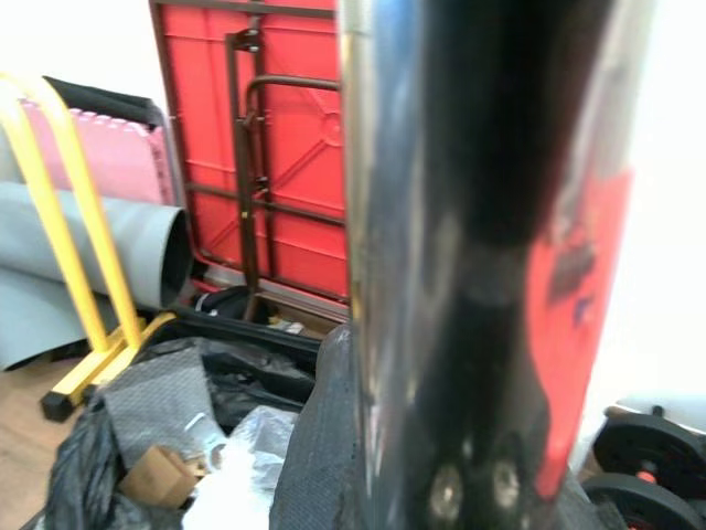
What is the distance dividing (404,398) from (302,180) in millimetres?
937

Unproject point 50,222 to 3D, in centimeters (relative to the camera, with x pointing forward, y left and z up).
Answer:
(92.8, 62.3, 7.2)

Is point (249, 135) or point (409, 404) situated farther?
point (249, 135)

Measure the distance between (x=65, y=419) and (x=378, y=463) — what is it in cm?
120.9

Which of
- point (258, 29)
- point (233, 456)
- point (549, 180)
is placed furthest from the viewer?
point (258, 29)

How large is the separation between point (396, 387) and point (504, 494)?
0.026 metres

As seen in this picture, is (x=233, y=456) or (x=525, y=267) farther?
(x=233, y=456)

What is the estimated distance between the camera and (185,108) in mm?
1024

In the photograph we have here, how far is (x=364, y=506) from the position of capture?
7.8cm

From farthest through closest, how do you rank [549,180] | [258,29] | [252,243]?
[252,243], [258,29], [549,180]

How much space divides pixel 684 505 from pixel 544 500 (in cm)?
90.0

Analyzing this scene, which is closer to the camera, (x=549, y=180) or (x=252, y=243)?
(x=549, y=180)

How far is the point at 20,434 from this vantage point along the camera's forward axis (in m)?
1.002

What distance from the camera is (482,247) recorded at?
0.219 ft

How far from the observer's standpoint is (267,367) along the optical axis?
812 mm

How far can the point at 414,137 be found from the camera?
0.065m

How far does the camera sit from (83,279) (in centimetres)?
102.4

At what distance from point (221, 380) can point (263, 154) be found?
478mm

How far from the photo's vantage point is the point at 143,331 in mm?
1169

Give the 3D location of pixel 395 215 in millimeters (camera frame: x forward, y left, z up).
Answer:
(70, -7, 6)

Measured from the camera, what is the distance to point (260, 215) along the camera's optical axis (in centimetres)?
105.2

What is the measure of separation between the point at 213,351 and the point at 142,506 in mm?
262

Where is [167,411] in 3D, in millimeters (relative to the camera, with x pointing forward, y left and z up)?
(789, 325, -271)
